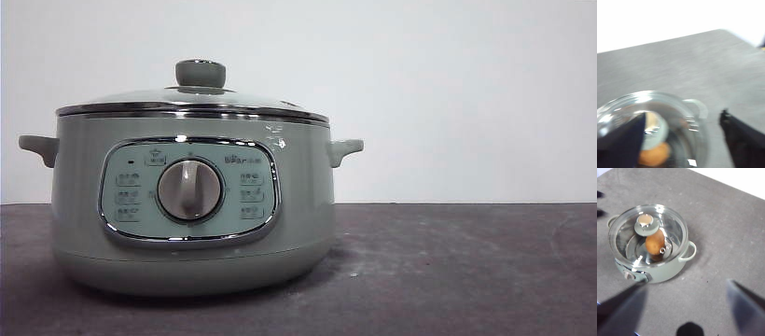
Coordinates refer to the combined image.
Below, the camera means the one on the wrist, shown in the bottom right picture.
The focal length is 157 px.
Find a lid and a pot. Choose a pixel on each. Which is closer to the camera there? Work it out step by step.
Lid: pixel (674, 227), depth ~ 54.1 cm
Pot: pixel (664, 273), depth ~ 47.4 cm
Comparison: 47.4 < 54.1
Answer: pot
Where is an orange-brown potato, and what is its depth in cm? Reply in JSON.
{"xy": [655, 243], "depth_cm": 50.2}
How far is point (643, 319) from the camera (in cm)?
48.2
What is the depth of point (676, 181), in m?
0.837
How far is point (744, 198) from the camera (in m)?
0.779
